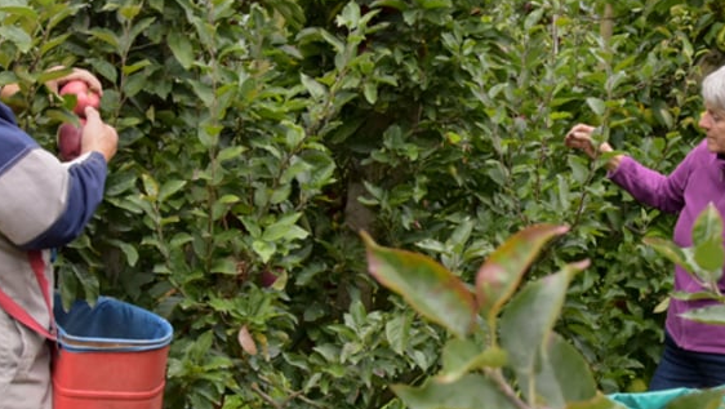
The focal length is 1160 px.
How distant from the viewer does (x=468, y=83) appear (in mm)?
3246

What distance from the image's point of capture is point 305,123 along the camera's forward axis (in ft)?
9.53

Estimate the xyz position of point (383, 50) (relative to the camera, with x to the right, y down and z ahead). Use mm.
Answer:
(57, -410, 3087)

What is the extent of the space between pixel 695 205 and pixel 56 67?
1.90 m

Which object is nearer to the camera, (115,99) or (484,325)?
(484,325)

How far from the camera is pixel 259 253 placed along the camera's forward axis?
2609mm

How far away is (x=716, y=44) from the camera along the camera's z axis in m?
4.09

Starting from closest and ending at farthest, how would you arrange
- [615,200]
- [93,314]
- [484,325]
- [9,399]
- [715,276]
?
1. [484,325]
2. [715,276]
3. [9,399]
4. [93,314]
5. [615,200]

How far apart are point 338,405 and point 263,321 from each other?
49cm

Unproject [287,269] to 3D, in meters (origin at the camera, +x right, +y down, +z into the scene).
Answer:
(-0.18, 0.16, 2.83)

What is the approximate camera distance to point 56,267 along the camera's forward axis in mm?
2454

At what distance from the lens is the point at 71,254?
2573 millimetres

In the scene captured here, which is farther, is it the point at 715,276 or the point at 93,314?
the point at 93,314

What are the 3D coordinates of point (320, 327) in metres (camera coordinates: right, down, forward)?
(-0.12, 0.35, 3.27)

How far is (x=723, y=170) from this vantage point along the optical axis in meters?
3.34

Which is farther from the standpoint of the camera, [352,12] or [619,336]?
[619,336]

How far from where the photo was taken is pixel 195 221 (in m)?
2.72

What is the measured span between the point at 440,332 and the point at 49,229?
1.41 m

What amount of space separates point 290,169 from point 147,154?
0.35m

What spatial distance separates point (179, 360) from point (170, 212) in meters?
0.36

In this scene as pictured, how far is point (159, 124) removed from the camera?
2795mm

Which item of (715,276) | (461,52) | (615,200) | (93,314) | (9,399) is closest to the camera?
(715,276)

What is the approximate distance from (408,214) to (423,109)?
323 millimetres
